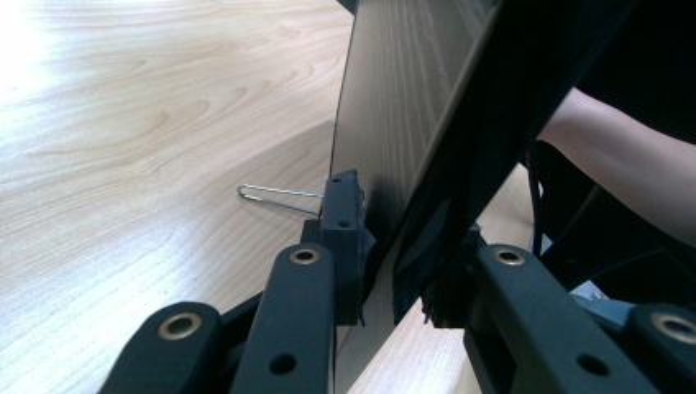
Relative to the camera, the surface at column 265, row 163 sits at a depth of 12.4 in.
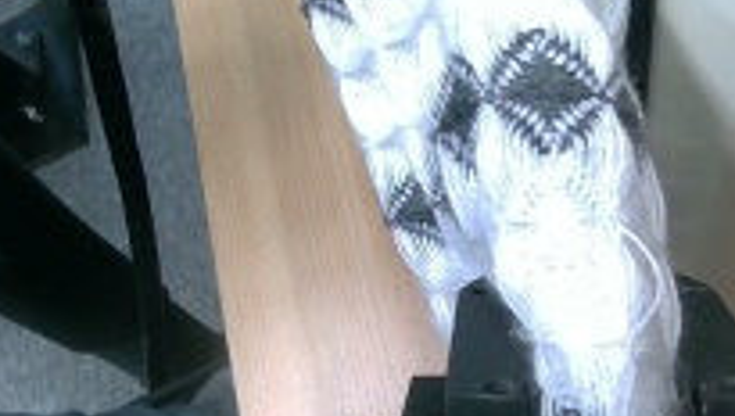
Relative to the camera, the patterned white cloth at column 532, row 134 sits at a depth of 3.0 in.
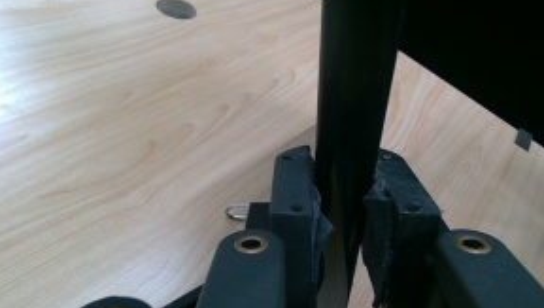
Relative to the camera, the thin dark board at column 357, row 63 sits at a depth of 3.0 in.
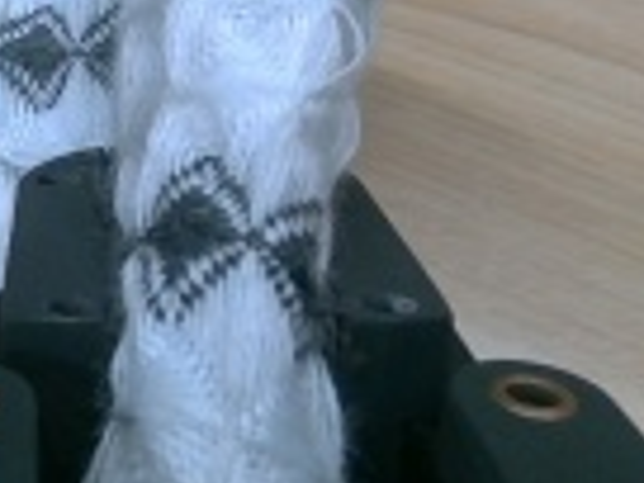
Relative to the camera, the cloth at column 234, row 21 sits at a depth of 3.0 in.
